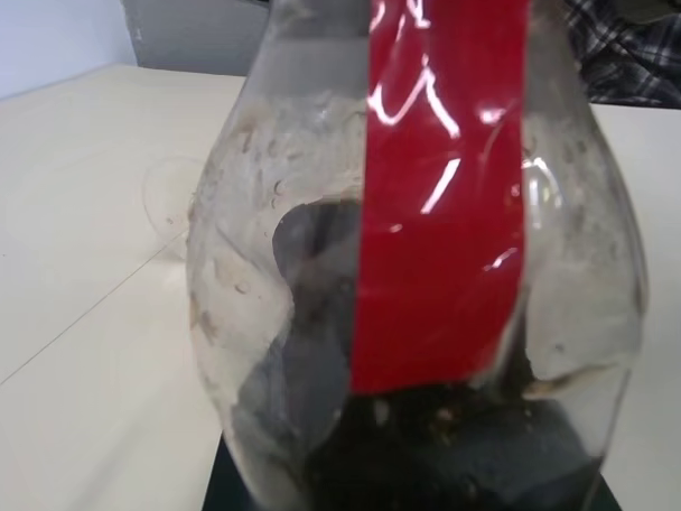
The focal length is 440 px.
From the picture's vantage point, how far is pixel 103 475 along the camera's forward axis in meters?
0.151

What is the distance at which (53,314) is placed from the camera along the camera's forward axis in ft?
0.729

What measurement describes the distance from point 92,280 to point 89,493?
0.129 meters

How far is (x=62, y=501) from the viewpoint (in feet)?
0.474

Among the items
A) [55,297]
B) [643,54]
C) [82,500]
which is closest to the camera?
[82,500]

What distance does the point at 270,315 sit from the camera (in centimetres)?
17.3

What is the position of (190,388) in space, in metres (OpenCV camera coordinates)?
(-0.062, 0.056, 0.182)

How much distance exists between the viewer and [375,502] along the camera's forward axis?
0.060 meters

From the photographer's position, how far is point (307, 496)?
6.2 cm

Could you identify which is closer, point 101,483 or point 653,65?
point 101,483

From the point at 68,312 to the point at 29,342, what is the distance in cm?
2.2

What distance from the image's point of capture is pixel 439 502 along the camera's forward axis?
2.47 inches

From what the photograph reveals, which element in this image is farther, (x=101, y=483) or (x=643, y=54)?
(x=643, y=54)

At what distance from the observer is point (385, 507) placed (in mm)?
60

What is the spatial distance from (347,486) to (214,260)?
163 mm

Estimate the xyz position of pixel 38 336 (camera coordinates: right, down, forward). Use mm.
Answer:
(-147, 39, 210)

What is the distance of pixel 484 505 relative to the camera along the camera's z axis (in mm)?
64

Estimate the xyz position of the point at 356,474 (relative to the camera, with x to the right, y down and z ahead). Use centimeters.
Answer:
(0.2, 3.1, 6.1)

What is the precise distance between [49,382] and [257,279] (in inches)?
3.93

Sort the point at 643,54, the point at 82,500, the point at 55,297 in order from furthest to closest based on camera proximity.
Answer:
the point at 643,54
the point at 55,297
the point at 82,500

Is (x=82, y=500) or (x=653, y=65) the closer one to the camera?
(x=82, y=500)

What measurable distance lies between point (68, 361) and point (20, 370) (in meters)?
0.020
